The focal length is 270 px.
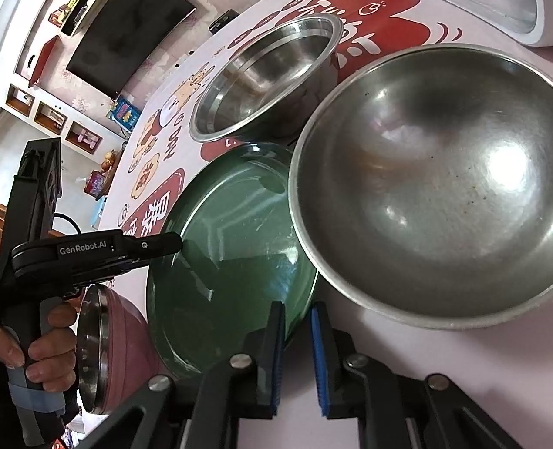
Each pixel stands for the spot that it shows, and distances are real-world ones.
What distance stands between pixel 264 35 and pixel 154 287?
10.00 inches

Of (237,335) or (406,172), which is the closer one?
(406,172)

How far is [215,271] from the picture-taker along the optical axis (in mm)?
179

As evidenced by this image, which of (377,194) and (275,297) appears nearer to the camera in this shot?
(377,194)

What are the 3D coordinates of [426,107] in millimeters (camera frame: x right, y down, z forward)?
(62, -51, 91)

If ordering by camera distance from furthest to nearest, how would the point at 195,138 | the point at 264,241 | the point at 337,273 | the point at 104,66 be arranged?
the point at 104,66, the point at 195,138, the point at 264,241, the point at 337,273

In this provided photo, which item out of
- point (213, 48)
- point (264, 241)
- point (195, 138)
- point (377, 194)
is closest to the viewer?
point (377, 194)

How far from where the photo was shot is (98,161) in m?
2.34

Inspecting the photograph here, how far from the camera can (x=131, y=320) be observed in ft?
0.60

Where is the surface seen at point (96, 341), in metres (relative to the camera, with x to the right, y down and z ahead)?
(-0.183, 0.112, 0.203)

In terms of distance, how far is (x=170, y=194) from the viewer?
302 mm

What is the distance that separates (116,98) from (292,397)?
2.59 meters

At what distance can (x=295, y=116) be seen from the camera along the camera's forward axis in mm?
169

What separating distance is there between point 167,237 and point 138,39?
2.16m

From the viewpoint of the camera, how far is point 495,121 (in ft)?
0.23

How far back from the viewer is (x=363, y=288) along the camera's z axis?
0.07m

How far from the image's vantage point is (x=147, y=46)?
1.55 meters

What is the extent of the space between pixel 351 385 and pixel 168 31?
7.347 feet

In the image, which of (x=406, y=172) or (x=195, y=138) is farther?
(x=195, y=138)

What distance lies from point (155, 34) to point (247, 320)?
2.21 metres

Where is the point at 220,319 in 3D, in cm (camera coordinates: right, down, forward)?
(-3.6, 5.9, 15.8)

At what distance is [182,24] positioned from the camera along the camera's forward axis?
1.49 meters
